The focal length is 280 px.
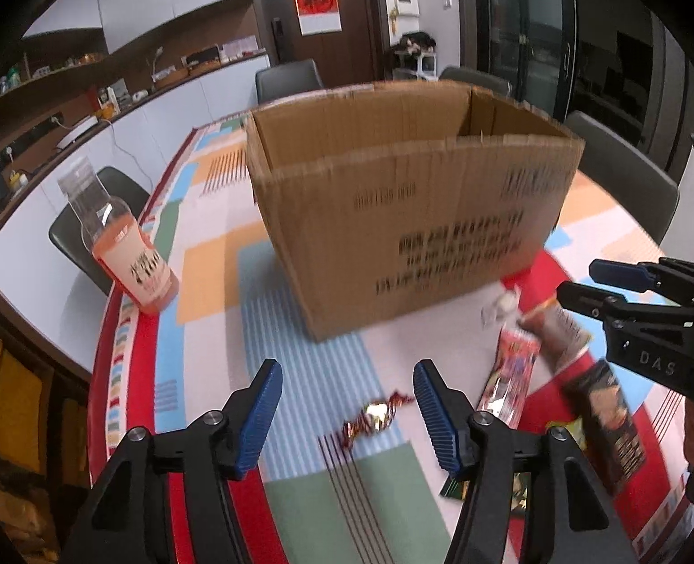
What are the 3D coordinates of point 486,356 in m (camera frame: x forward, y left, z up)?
(0.198, -0.113, -0.060)

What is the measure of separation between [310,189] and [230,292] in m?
0.196

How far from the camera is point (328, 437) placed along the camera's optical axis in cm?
17.4

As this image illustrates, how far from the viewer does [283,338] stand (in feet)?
0.756

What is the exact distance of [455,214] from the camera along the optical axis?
0.152 meters

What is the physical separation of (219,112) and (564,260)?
1.975 metres

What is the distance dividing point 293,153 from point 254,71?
5.760 feet

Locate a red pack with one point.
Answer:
(512, 375)

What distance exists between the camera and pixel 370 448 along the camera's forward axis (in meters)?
0.166

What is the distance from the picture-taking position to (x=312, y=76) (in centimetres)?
129.9

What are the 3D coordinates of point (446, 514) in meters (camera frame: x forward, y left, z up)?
(0.126, -0.067, -0.154)

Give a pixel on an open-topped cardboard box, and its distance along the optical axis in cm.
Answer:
(418, 213), 14.4 cm

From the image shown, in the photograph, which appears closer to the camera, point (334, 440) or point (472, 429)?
point (472, 429)

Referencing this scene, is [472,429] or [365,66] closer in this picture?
[472,429]

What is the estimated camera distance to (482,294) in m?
0.236

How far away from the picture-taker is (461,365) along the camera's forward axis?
197 mm

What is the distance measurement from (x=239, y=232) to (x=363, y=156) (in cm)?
27.0

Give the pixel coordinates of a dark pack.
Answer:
(611, 420)

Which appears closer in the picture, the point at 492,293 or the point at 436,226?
the point at 436,226

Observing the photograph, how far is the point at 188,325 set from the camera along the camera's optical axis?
251 millimetres
